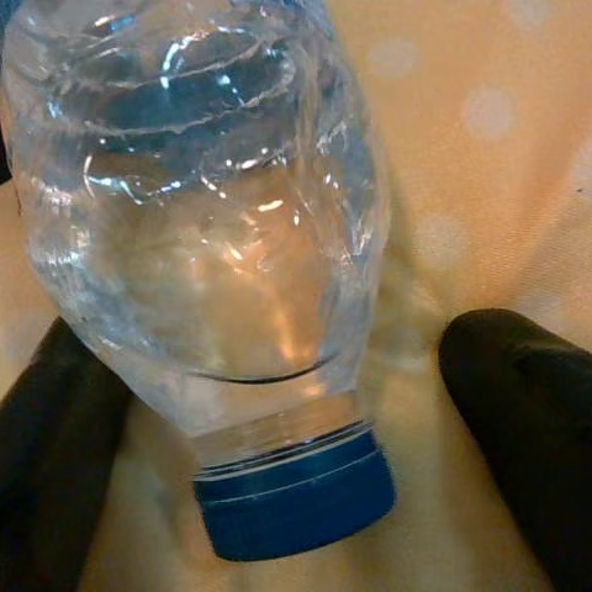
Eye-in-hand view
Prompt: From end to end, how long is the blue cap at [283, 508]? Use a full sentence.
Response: The overall length of the blue cap at [283, 508] works out to 28 millimetres.

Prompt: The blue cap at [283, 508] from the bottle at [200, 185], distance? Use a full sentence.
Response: Measured in 3D, the distance from the blue cap at [283, 508] to the bottle at [200, 185] is 49 millimetres.

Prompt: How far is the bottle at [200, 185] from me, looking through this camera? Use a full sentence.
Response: As far as I can tell, the bottle at [200, 185] is 79 millimetres from the camera.

